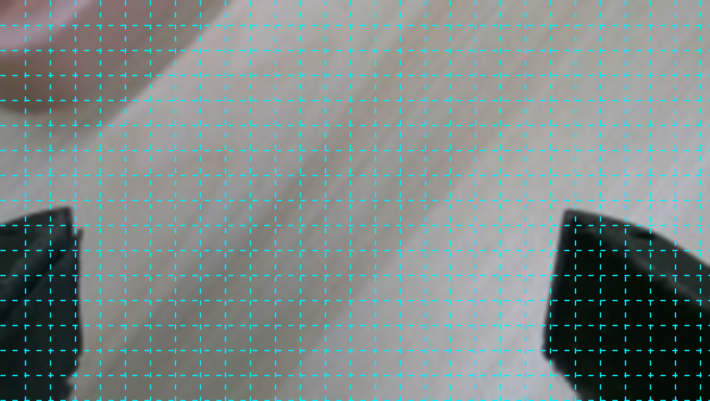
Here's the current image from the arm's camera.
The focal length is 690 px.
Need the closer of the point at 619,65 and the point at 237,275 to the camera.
point at 237,275
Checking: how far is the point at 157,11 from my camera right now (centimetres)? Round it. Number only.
17
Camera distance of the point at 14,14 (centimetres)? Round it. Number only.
15
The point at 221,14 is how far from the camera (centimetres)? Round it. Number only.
18
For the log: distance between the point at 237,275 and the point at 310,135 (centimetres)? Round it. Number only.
4
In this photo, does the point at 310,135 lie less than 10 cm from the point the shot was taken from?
no
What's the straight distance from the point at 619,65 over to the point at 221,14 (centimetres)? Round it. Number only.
11
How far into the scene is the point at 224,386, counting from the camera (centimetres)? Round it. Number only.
16
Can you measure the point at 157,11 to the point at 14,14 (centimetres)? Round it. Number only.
3
